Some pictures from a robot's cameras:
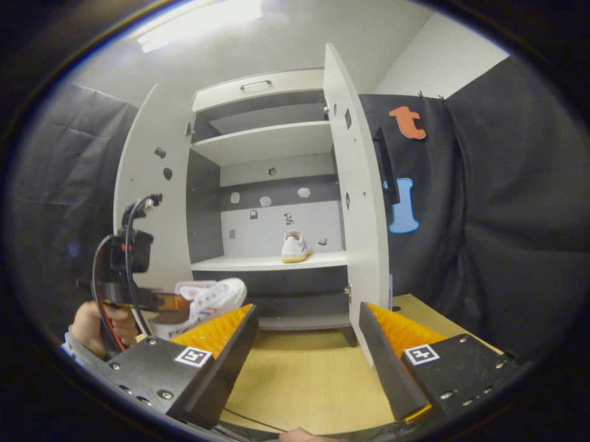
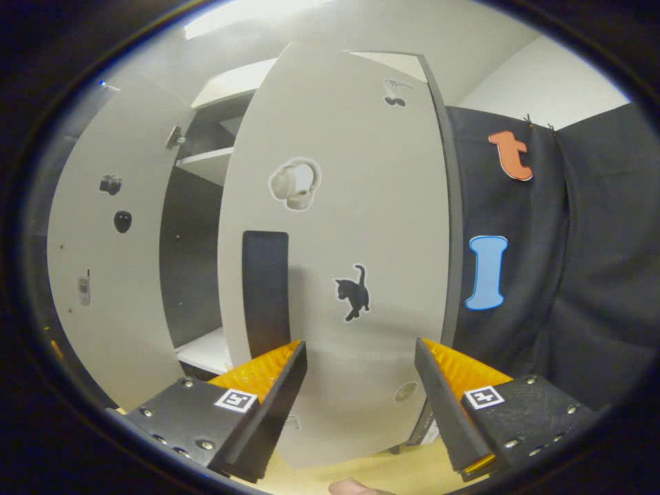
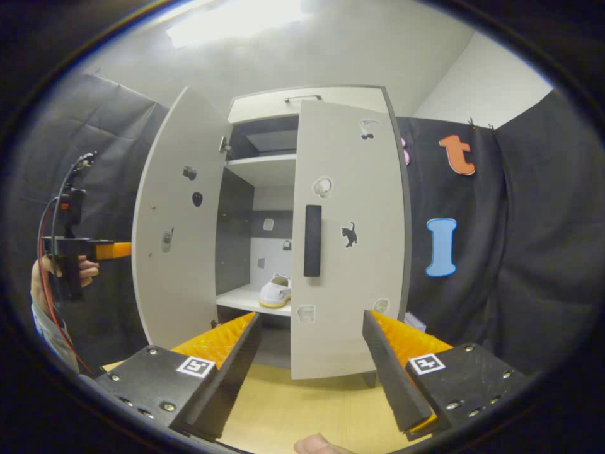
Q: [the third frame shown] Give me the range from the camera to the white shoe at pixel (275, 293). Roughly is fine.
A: 488 mm.
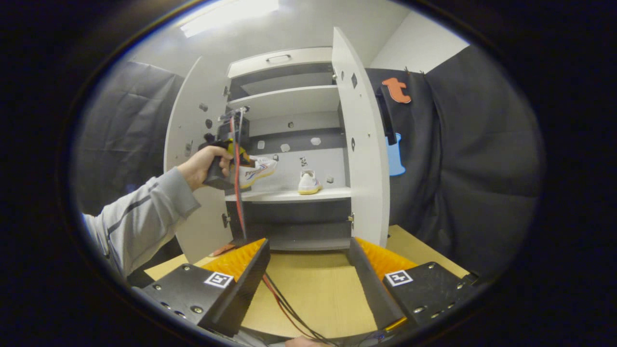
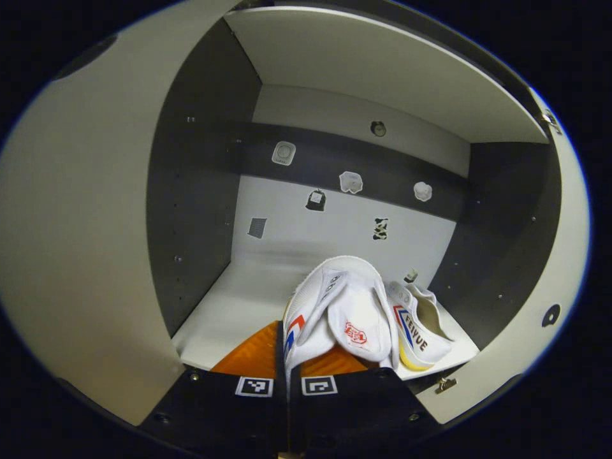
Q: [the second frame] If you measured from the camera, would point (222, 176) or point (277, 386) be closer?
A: Point (277, 386).
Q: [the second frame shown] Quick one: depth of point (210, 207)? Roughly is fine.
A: 501 mm.
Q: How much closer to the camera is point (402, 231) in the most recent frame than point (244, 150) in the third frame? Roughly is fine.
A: 272 mm.
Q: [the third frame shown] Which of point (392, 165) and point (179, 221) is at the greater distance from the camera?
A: Point (392, 165).
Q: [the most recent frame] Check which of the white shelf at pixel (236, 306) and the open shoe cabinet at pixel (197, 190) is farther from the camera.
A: The white shelf.
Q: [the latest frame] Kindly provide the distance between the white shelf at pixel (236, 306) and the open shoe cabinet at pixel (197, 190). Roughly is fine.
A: 202 mm.
